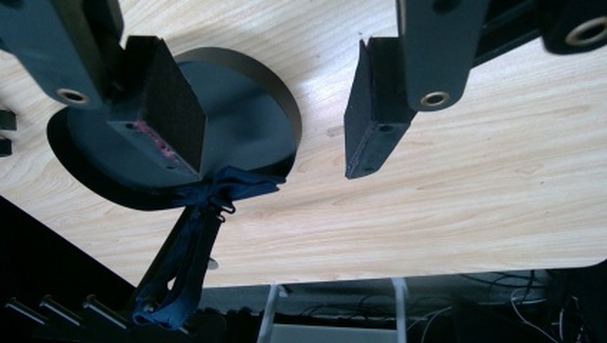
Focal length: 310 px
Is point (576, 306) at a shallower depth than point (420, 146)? no
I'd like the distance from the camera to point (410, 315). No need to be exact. about 1912 mm
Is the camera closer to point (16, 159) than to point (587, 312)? yes
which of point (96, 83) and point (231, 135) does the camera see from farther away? point (231, 135)
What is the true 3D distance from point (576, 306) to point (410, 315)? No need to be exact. about 847 mm
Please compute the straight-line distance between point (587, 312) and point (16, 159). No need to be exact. about 1695 mm
